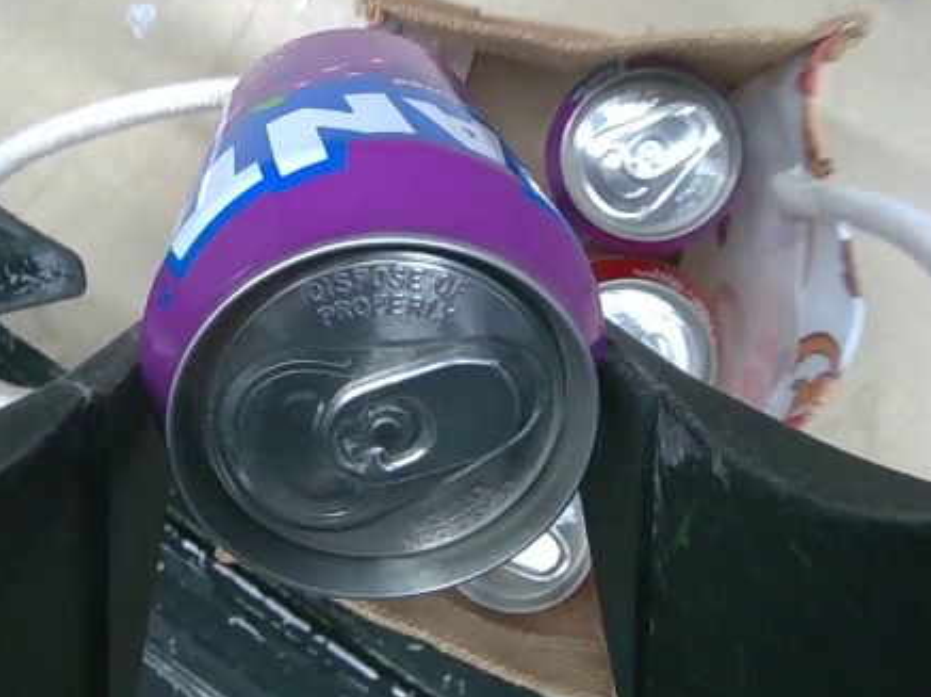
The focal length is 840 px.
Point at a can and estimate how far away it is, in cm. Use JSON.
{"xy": [376, 331], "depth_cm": 10.5}
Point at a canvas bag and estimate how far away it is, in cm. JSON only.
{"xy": [774, 269], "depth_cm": 26.3}
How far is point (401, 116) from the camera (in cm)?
12.2
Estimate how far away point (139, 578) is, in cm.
11.3
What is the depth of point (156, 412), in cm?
11.6
